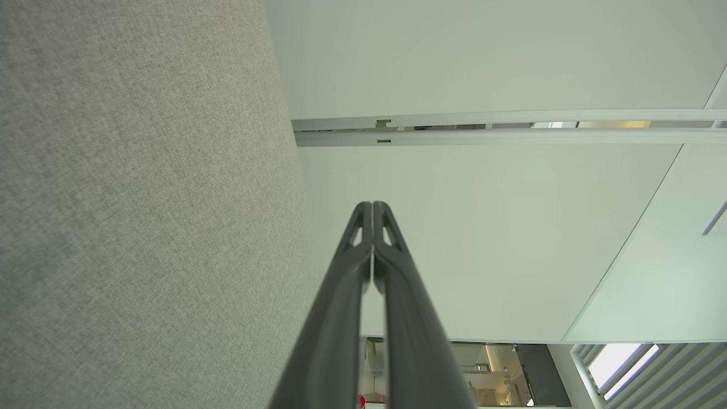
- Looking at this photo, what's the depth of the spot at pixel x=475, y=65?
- It's roughly 58.7 centimetres from the lens.
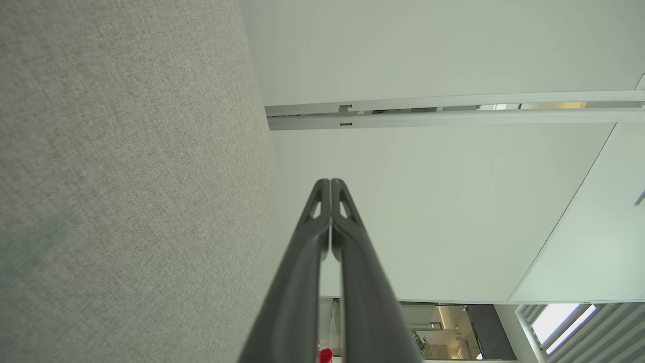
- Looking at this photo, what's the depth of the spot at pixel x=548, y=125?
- It's roughly 64.4 centimetres from the lens.
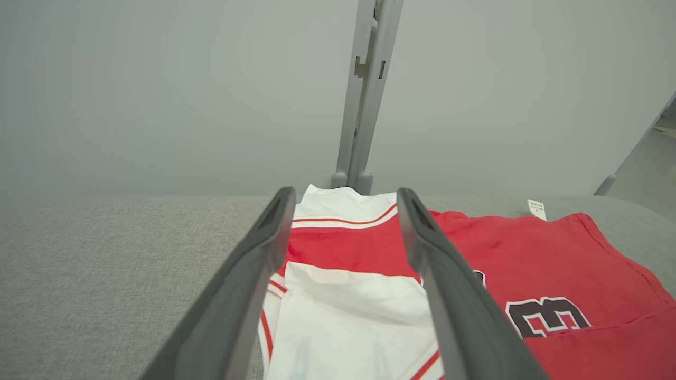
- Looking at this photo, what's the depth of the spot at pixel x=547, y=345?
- It's roughly 19.2 centimetres from the lens.
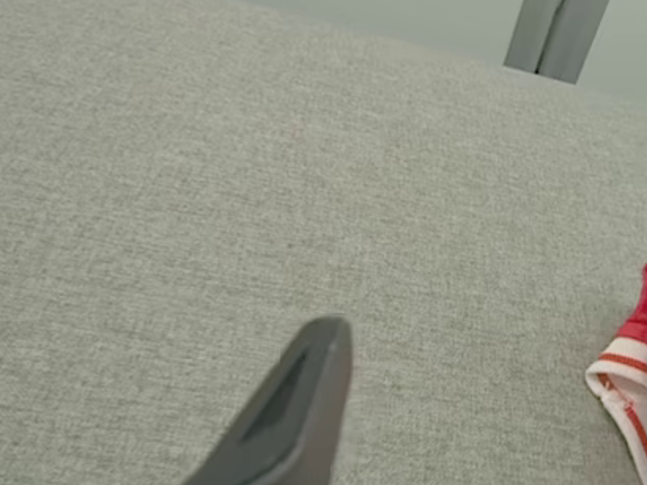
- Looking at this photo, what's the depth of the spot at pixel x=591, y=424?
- It's roughly 21.3 centimetres from the lens.
